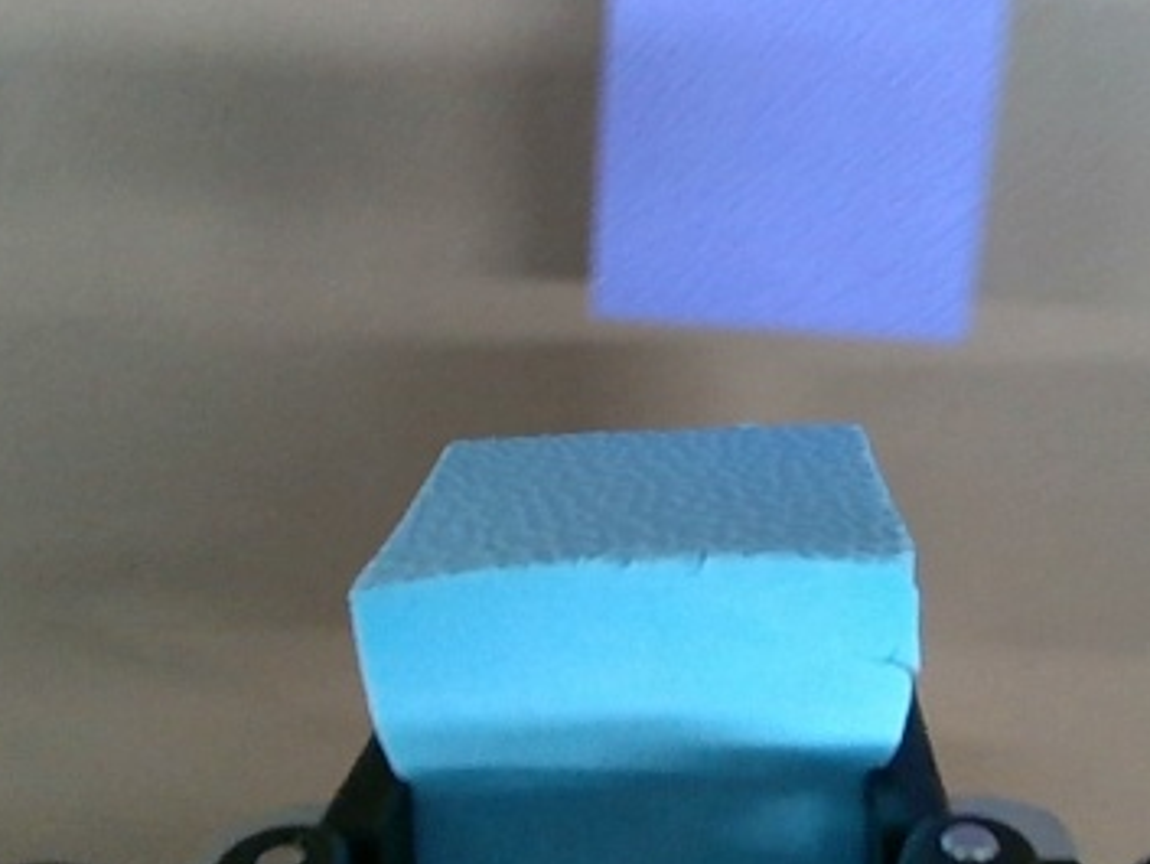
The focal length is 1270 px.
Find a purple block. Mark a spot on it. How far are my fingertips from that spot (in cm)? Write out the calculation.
Where the fingertips would meet: pixel (658, 741), depth ~ 16.4 cm
Purple block: pixel (803, 96), depth ~ 19.2 cm
Ahead = object depth - fingertip depth = 19.2 - 16.4 = 2.8 cm
Right of the fingertips ~ 2.0 cm
Down from the fingertips ~ -8.8 cm
Distance = sqrt(ahead**2 + right**2 + down**2) = sqrt(2.8**2 + 2.0**2 + (-8.8)**2) = 9.4 cm
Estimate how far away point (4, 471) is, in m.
0.270
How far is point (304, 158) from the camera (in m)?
0.254
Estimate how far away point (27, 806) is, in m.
0.291
